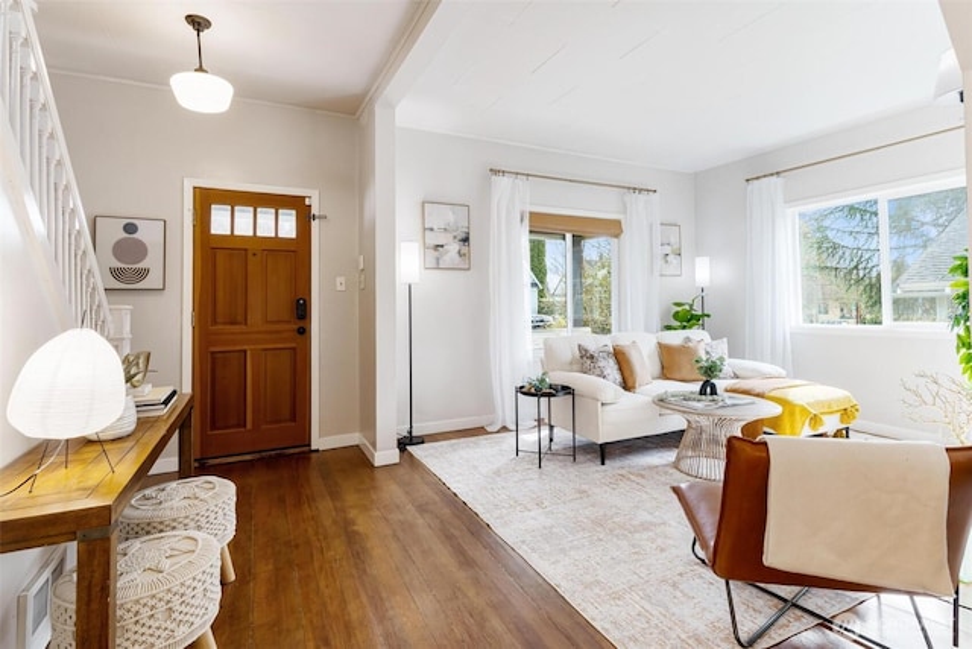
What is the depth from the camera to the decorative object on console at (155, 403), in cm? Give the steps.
Edges: (134, 403), (178, 394)
Actual size parallel to the image plane: about 18.1 cm
Size in the image = sqrt((178 - 134)^2 + (403 - 394)^2) = 45 px
Focal length: about 470 px
Depth = focal length * actual size / size in the image = 470 * 18.1 / 45 = 189.0 cm
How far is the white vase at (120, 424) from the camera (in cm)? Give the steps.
Edges: (133, 396), (92, 440)
Actual size parallel to the image plane: about 20.3 cm
Size in the image = sqrt((133 - 92)^2 + (440 - 396)^2) = 60 px
Depth = focal length * actual size / size in the image = 470 * 20.3 / 60 = 159.0 cm
